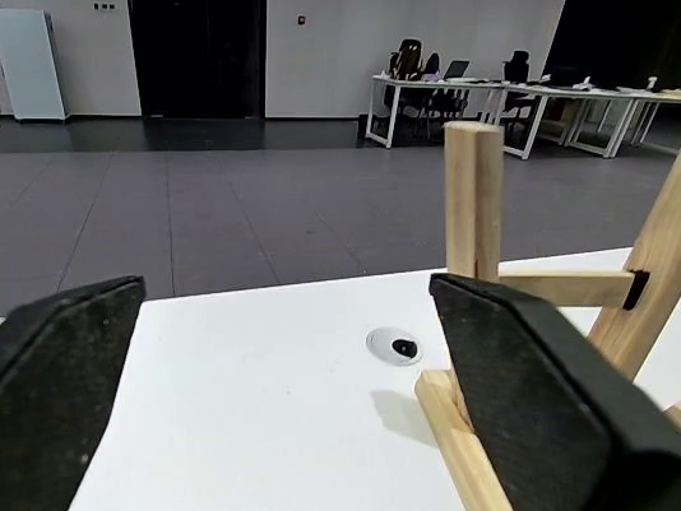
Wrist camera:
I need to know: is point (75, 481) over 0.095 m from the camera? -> No
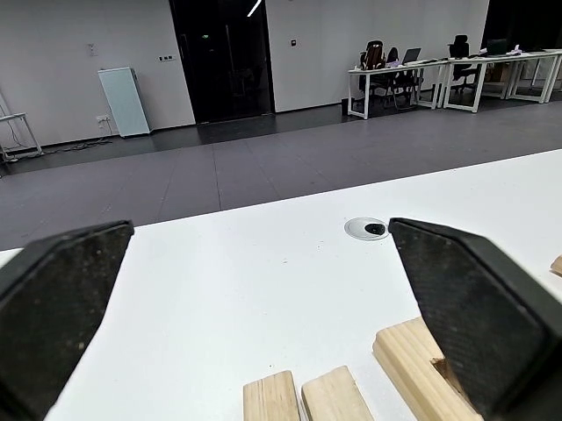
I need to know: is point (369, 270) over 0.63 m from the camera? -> No
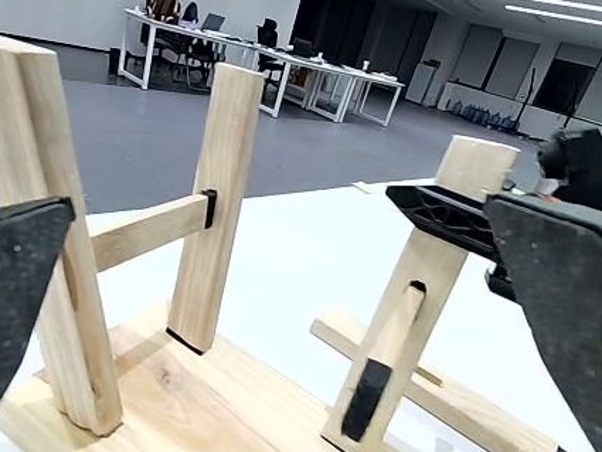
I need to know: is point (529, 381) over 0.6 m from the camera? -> No
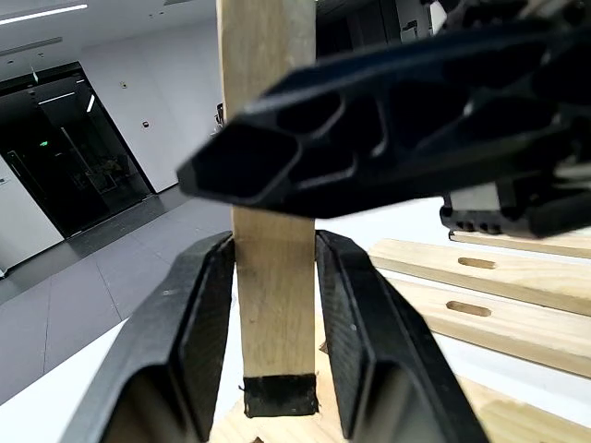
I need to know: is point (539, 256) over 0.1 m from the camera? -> Yes
